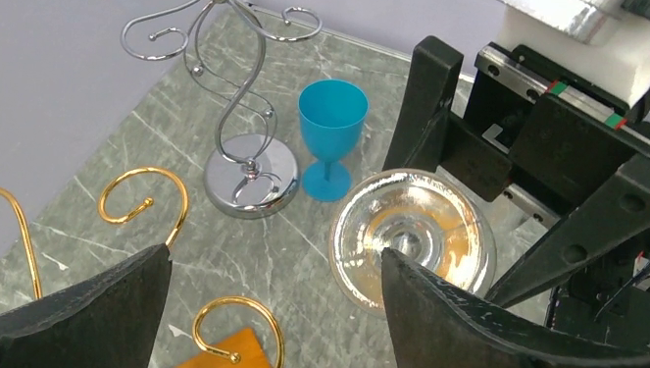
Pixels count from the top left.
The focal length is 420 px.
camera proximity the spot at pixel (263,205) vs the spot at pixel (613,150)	the spot at pixel (613,150)
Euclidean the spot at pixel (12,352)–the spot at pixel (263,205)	0.55 meters
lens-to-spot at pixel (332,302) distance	0.55 meters
